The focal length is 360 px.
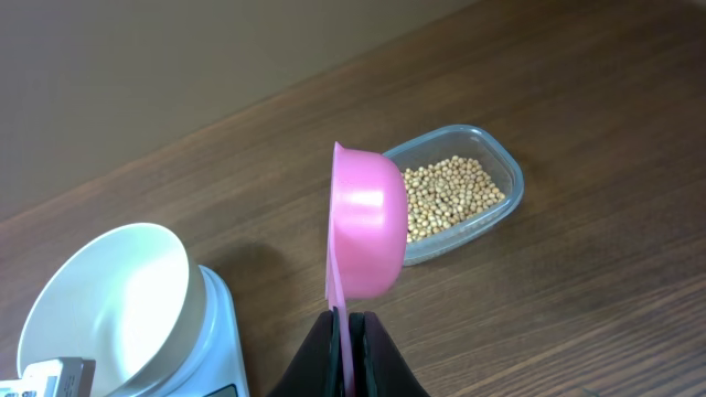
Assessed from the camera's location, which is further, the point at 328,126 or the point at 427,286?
the point at 328,126

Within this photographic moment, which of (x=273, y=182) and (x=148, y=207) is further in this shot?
(x=148, y=207)

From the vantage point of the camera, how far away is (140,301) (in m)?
0.388

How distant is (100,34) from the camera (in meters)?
0.459

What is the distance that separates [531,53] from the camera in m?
0.516

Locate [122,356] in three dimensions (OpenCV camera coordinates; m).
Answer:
(-0.231, 0.162, 0.361)

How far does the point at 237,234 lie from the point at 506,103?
39.5 centimetres

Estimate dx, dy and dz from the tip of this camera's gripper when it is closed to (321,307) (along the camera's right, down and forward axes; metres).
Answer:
(-0.029, 0.081, 0.284)

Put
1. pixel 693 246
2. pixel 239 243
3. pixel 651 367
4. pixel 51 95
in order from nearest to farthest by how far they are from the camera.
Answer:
1. pixel 651 367
2. pixel 693 246
3. pixel 239 243
4. pixel 51 95

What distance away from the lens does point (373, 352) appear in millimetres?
69

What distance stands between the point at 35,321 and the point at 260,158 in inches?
12.23

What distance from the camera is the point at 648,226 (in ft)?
1.126

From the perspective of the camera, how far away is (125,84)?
0.514m

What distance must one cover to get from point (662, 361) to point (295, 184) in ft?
1.345

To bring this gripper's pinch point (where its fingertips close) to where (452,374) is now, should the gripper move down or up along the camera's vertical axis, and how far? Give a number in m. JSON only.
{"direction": "down", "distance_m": 0.122}

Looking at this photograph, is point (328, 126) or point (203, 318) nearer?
point (203, 318)

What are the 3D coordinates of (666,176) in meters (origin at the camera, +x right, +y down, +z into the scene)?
(0.328, -0.021, 0.366)

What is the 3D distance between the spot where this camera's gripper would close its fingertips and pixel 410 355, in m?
0.269

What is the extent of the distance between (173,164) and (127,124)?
92 millimetres

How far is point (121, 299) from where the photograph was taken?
0.387 m

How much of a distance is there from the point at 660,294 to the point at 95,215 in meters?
0.711

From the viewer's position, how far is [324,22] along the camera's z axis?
55.2 cm

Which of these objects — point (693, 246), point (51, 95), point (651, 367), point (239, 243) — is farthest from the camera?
point (51, 95)

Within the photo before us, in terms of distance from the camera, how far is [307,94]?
0.589 metres

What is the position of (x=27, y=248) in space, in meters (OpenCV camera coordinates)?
(-0.498, 0.079, 0.547)

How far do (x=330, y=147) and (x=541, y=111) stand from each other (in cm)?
27.9

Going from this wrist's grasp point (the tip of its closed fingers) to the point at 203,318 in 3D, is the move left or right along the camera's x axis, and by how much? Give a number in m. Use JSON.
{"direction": "left", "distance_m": 0.139}
